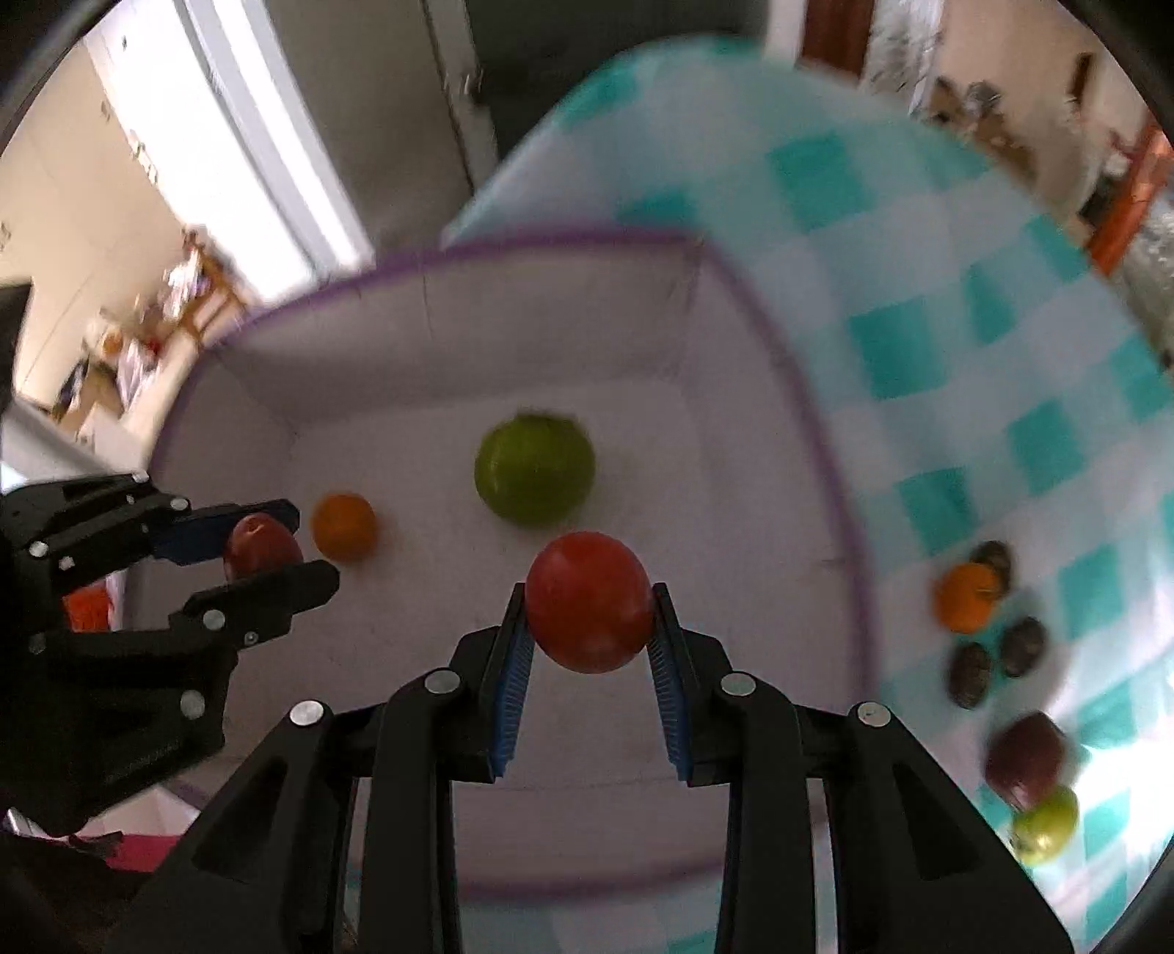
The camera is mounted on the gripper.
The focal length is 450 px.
Would the gripper need to open less wide for the red tomato at (x=588, y=591) than for the green fruit at (x=536, y=461)?
[A] no
[B] yes

B

Would the green fruit at (x=536, y=461) need a longer hook than the red tomato at (x=588, y=591) to pull it in to the camera?
[A] yes
[B] no

A

A case fits the green fruit at (x=536, y=461) snugly. Would there be room to spare if the red tomato at (x=588, y=591) were put in it instead?
[A] no
[B] yes

B

With one ping from a sonar on the camera, would it pick up the echo off the red tomato at (x=588, y=591) after the one off the green fruit at (x=536, y=461)?
[A] yes
[B] no

B

